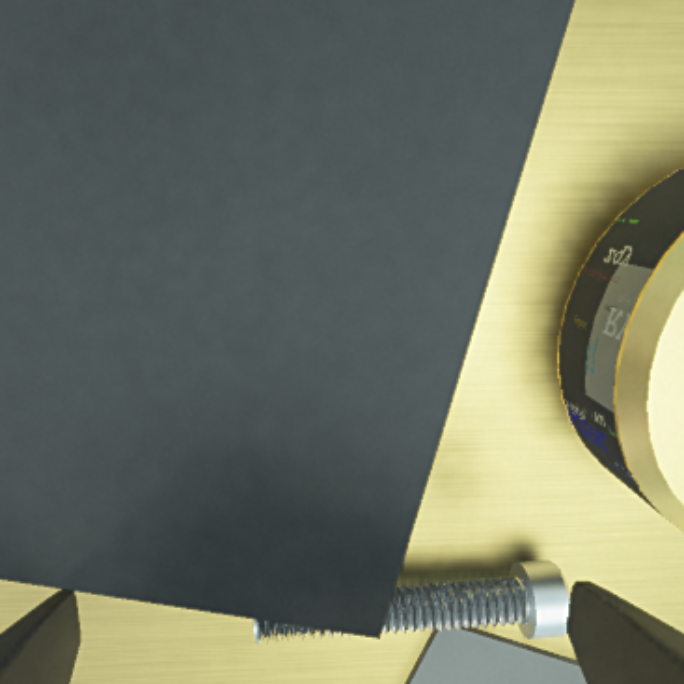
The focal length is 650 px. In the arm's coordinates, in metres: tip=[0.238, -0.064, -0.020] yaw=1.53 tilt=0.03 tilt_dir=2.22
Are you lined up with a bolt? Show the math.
Bolt: pixel (470, 604)
Where the gripper would land: (315, 529)
Error right in the picture: about 0.038 m
Error up in the picture: about -0.014 m
Picture right, in the arm's axes = (cos(yaw), sin(yaw)) = (cos(1.53), sin(1.53)) = (0.041, 0.999)
Picture up, in the arm's axes = (-sin(yaw), cos(yaw)) = (-0.999, 0.041)
Move = error right * picture right + error up * picture up = 0.038 * (0.041, 0.999) + (-0.014) * (-0.999, 0.041) = (0.016, 0.037) m
Target = tip + move = (0.238, -0.064) + (0.016, 0.037) = (0.254, -0.027) m
Length of the move = sqrt(0.016^2 + 0.037^2) = 0.040 m
Lined up (within 0.02 m)? 0.040 >= 0.02, so no
